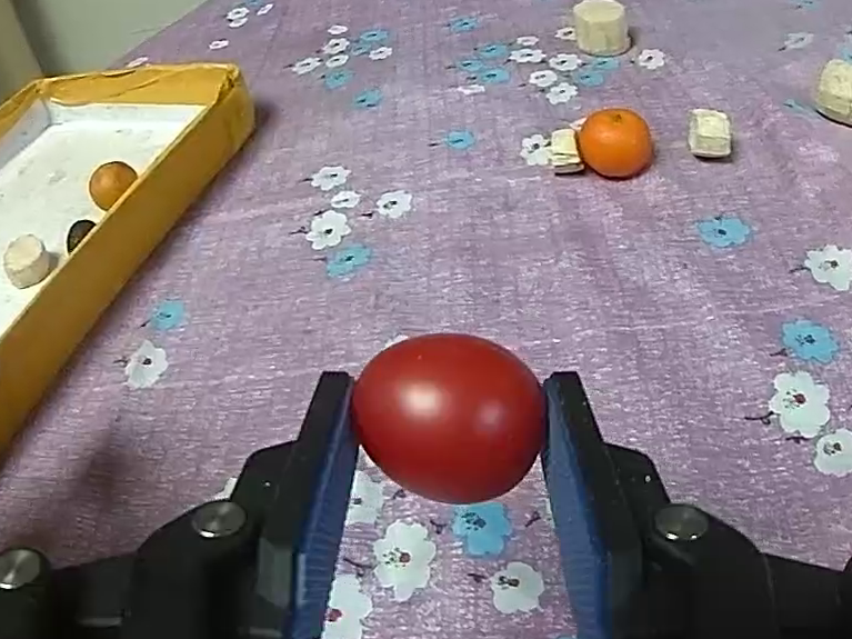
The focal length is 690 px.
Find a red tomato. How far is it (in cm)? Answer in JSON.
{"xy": [447, 418], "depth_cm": 9.7}
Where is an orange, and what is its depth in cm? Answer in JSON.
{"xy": [613, 145], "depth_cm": 30.2}
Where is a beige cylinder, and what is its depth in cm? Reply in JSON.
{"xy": [603, 22], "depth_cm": 41.0}
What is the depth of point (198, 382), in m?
0.260
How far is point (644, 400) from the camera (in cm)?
21.7
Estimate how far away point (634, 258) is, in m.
0.274
